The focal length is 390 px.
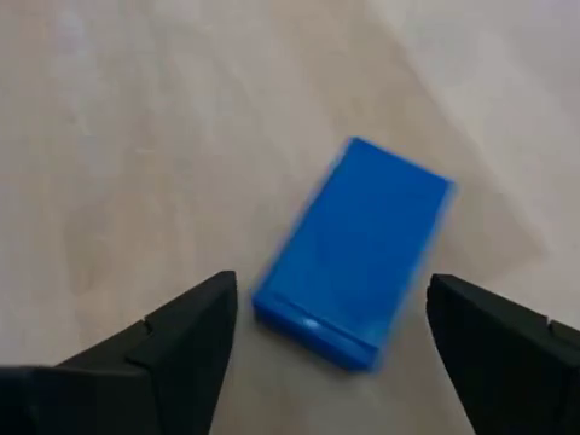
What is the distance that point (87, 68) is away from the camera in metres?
0.143

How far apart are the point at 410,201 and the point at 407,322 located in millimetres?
34

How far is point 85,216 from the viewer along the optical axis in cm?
11.7

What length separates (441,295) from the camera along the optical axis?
0.094 meters

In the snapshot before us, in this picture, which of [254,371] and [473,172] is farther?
[473,172]

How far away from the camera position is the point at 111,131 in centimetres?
13.1

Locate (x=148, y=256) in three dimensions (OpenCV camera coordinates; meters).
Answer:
(-0.041, 0.011, 0.113)

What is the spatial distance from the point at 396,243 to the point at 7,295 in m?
0.107

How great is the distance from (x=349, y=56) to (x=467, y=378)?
0.406 ft

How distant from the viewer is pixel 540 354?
6.2cm

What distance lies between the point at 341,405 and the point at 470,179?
0.086m

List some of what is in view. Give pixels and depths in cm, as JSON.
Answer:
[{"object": "blue block", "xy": [357, 247], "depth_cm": 10.4}]

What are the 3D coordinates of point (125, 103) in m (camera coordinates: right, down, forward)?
(-0.058, -0.040, 0.137)

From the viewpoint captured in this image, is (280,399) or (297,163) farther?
(297,163)

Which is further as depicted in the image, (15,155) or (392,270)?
(15,155)

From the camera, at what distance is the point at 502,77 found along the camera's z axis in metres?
0.157

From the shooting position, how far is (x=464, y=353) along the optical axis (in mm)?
84

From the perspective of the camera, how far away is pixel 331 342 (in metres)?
0.093
